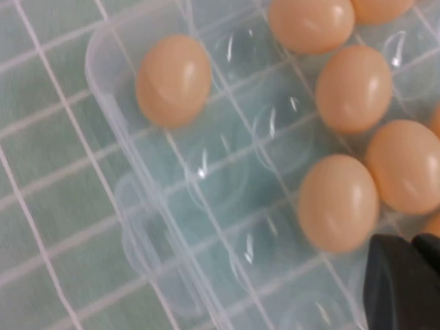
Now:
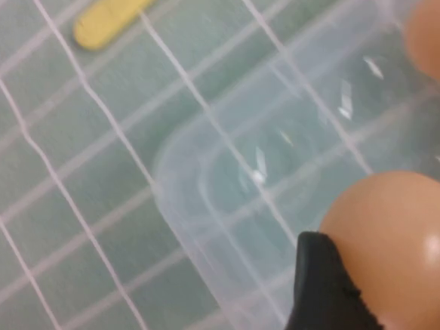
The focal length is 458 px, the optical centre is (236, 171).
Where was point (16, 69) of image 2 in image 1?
out of view
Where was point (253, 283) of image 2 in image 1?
[146, 193]
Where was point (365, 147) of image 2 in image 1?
[249, 101]
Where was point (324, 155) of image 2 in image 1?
[219, 102]
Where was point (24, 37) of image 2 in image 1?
out of view
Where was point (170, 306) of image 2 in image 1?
[63, 211]
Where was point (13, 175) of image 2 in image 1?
out of view
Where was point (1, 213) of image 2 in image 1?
out of view
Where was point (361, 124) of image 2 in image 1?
[249, 84]
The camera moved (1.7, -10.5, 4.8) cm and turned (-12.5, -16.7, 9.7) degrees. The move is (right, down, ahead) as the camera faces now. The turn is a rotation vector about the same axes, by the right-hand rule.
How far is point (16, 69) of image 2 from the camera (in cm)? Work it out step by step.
Match in image 1: out of view, so can't triangulate
Estimated depth ≈ 29.1 cm
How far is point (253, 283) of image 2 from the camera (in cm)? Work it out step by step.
Match in image 1: (146, 193)
Lens distortion: small
With the camera's turn undone = (146, 193) rotated by (12.5, 16.7, -9.7) degrees = (277, 96)
Shift in y = 96 - 283 = -187 px
Pixels from centre = 96 - 171 = -75 px
Depth = (focal length × move down - pixels from centre × move ahead) / shift = (458 × (-10.5) - (-75) × 4.8) / (-187) = (-4809 - (-360)) / (-187) = -4449 / (-187) = 23.8 cm
